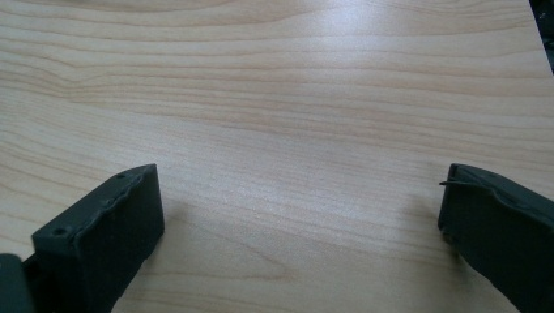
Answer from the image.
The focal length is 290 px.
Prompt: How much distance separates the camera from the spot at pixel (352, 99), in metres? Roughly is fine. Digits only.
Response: 0.12

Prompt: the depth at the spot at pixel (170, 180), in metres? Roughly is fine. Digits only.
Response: 0.10

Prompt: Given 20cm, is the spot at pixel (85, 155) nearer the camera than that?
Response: Yes.

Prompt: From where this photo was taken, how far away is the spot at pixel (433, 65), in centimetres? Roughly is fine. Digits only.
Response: 13

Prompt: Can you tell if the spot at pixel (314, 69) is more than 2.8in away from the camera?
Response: Yes.

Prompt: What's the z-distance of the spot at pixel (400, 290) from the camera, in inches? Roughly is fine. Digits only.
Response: 3

